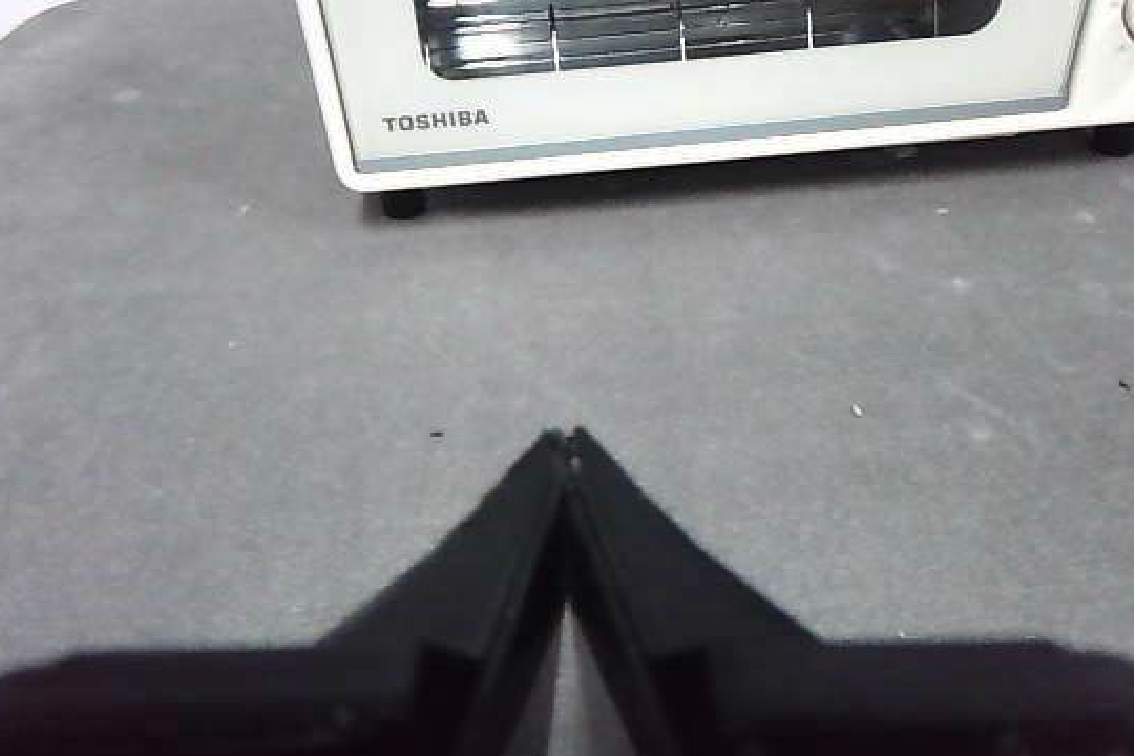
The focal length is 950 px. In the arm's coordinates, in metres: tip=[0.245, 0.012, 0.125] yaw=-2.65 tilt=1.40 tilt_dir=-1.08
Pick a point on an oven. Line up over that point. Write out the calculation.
Oven: pixel (759, 120)
Going straight down, the gripper lands: below the image
Offset right in the image: about 0.076 m
Offset up in the image: about 0.270 m
Image right, in the arm's axes = (cos(yaw), sin(yaw)) = (cos(-2.65), sin(-2.65)) = (-0.882, -0.472)
Image up, in the arm's axes = (-sin(yaw), cos(yaw)) = (0.472, -0.882)
Move = offset right * image right + offset up * image up = 0.076 * (-0.882, -0.472) + 0.270 * (0.472, -0.882) = (0.060, -0.274) m
Target = tip + move = (0.245, 0.012) + (0.060, -0.274) = (0.305, -0.262) m
Distance to move = sqrt(0.060^2 + (-0.274)^2) = 0.280 m
Lined up before the move (within 0.02 m)? 0.280 >= 0.02, so no
